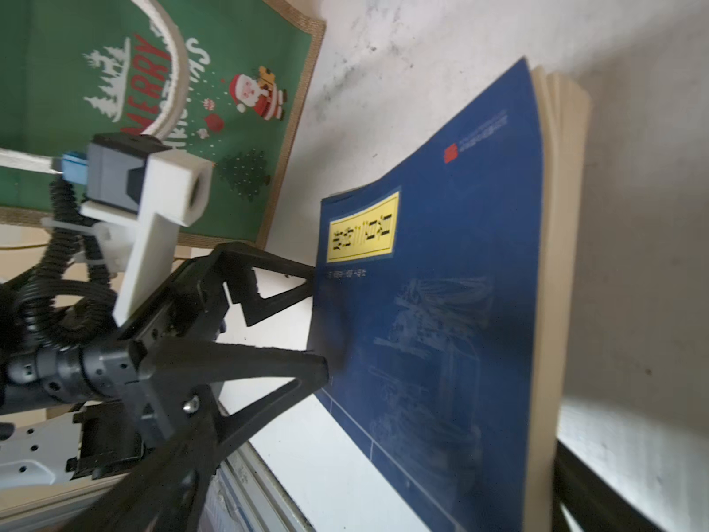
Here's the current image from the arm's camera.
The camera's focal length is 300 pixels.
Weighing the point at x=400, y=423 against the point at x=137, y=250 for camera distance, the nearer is the point at x=400, y=423.
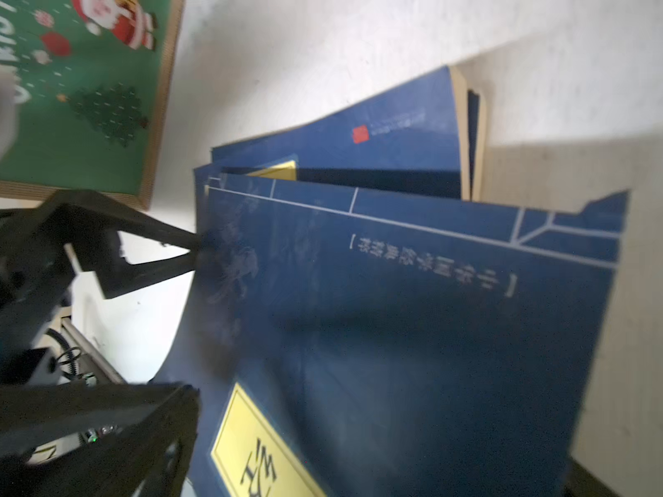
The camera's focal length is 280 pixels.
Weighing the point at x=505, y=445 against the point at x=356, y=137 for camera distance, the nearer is the point at x=505, y=445.
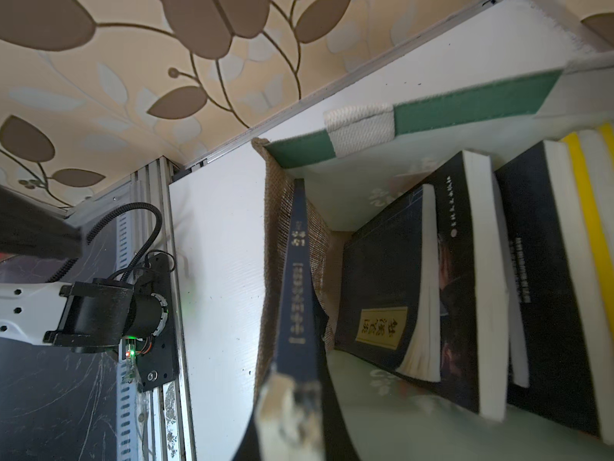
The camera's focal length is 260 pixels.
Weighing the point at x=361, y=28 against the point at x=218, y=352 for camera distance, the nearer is the point at x=218, y=352.
